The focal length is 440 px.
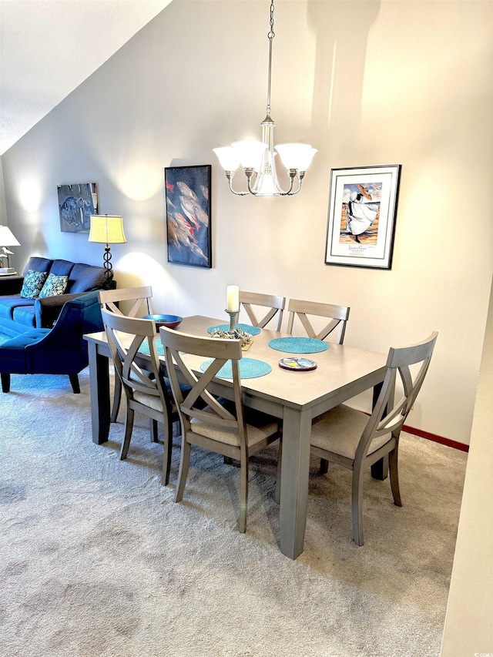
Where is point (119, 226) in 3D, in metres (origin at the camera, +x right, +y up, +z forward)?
(-1.34, 1.09, 4.63)

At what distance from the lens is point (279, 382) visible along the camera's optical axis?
2.00 meters

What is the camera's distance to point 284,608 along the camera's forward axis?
1.67 m

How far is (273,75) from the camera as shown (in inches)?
133

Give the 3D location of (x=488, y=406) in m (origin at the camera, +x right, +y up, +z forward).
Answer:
(0.37, -0.12, 0.67)

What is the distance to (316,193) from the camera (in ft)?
10.8

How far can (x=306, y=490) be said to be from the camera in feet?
6.29

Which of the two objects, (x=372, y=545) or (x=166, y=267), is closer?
(x=372, y=545)

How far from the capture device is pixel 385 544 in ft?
6.64

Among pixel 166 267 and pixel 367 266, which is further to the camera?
pixel 166 267

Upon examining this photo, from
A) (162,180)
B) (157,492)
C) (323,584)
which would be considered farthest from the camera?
(162,180)

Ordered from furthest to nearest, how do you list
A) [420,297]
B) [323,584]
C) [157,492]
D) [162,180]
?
1. [162,180]
2. [420,297]
3. [157,492]
4. [323,584]

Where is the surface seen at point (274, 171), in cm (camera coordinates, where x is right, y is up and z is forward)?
(17, 95, 265)

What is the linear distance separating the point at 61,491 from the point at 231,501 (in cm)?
93

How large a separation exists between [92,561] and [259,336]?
1.53 m

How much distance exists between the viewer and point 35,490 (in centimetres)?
237

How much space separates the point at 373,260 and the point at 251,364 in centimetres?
139

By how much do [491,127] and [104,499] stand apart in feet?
9.80

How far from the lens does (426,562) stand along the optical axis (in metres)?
1.92

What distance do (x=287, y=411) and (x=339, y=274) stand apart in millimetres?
1732

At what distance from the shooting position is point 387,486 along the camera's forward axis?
8.16ft

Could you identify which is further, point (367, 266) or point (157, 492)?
point (367, 266)

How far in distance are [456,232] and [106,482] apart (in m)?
2.56
